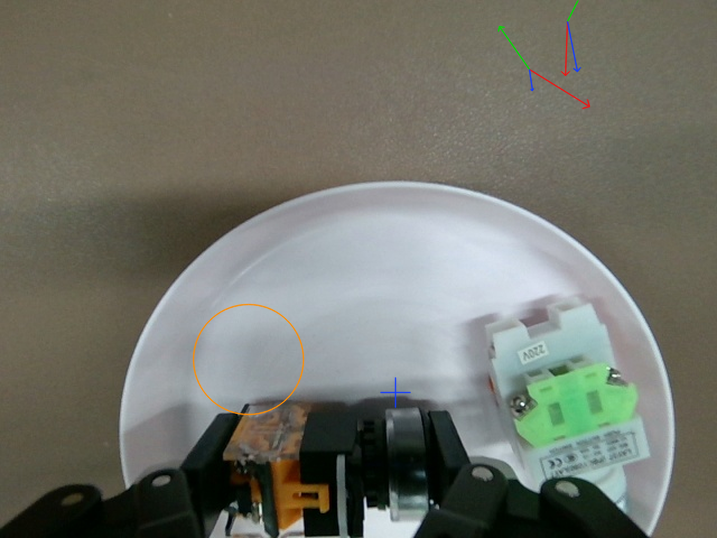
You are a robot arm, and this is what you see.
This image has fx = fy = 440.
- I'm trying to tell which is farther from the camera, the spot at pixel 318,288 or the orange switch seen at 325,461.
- The spot at pixel 318,288
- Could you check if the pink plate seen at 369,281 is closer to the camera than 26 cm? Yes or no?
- Yes
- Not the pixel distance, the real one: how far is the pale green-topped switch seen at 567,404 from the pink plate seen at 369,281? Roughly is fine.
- 7 cm
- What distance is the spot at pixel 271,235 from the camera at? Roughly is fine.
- 14 cm
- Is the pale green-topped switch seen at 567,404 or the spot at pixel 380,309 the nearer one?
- The pale green-topped switch seen at 567,404
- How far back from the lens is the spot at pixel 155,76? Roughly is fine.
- 14 cm
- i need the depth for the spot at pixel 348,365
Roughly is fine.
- 16 cm
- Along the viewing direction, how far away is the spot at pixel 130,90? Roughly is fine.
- 14 cm
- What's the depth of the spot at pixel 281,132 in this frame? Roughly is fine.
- 14 cm
